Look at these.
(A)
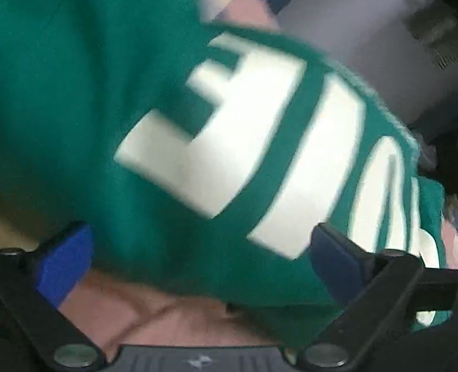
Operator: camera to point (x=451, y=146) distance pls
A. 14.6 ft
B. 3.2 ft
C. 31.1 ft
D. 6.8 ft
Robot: D
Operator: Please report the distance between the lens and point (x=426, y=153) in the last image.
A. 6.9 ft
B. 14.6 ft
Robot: A
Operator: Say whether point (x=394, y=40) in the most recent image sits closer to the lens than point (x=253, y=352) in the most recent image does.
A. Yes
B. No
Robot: B
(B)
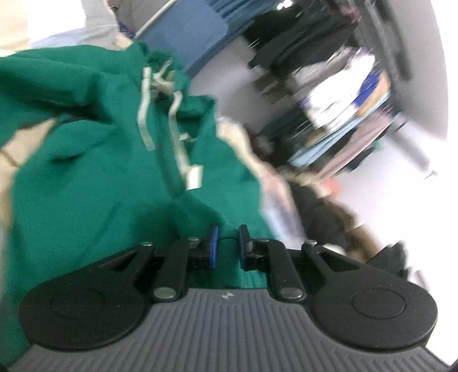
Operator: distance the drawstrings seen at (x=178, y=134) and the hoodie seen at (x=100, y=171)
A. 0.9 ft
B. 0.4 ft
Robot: A
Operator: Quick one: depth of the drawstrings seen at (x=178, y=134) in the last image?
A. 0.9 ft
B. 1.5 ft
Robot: B
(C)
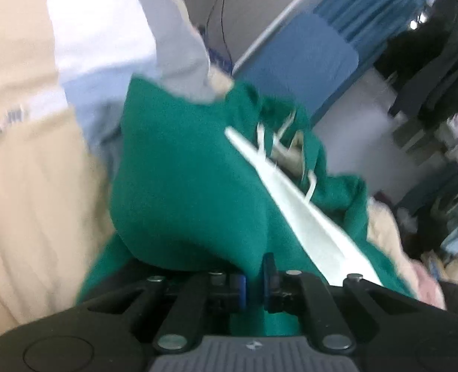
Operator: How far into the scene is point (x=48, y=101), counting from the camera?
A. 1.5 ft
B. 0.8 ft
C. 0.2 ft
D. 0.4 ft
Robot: B
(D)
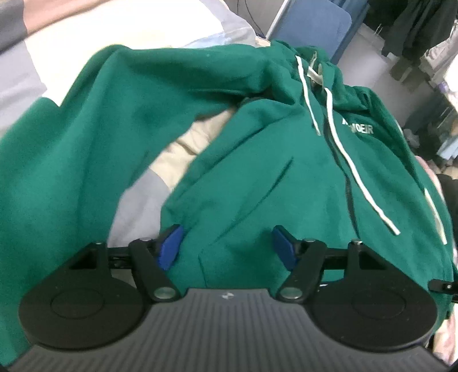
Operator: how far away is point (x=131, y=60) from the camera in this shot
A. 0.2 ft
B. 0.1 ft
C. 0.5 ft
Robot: C
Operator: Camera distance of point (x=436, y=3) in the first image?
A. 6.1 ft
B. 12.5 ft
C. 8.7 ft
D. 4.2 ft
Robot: A
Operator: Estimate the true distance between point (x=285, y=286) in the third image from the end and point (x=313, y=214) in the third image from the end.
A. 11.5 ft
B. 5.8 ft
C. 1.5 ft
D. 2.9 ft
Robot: D
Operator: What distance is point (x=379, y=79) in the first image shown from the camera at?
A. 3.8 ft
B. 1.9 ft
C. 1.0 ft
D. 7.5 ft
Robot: D
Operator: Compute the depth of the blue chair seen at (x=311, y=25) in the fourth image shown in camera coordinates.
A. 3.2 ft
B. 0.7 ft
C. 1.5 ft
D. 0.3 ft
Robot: A
